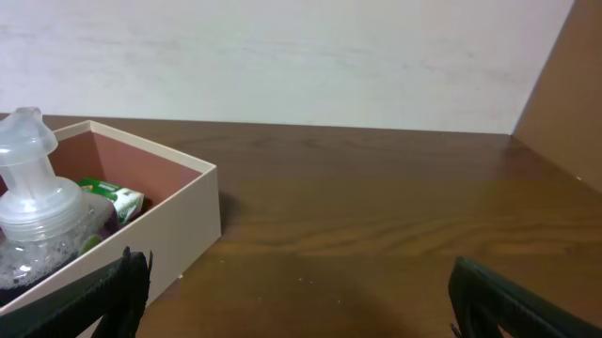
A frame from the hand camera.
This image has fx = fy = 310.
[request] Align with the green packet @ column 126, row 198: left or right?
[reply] left
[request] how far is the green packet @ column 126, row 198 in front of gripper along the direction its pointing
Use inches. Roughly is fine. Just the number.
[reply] 9
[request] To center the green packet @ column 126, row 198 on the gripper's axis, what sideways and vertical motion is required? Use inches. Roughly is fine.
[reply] 8 to the left, 4 down
